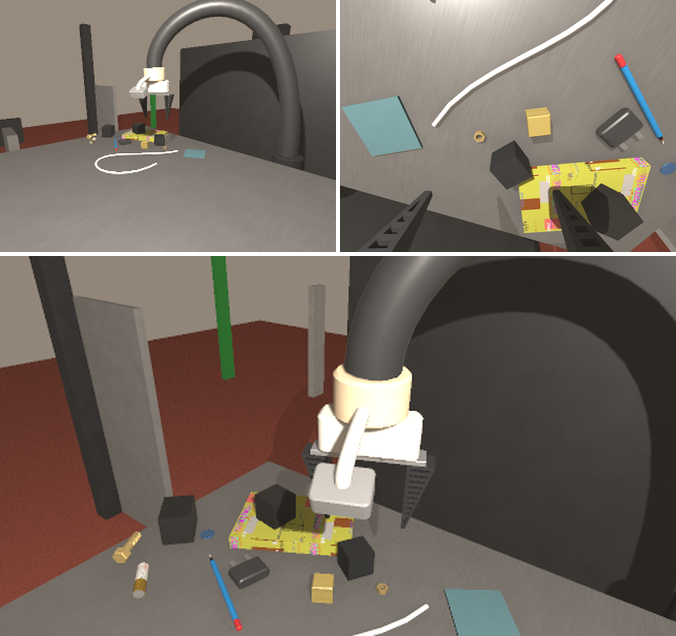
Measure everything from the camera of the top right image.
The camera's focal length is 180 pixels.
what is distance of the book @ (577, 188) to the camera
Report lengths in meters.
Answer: Looks like 0.252 m.
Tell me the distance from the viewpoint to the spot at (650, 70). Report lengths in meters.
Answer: I'd estimate 0.200 m.
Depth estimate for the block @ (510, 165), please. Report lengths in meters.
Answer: Depth: 0.212 m.
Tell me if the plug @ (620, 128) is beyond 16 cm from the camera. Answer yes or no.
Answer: Yes
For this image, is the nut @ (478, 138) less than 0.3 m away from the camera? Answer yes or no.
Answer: Yes
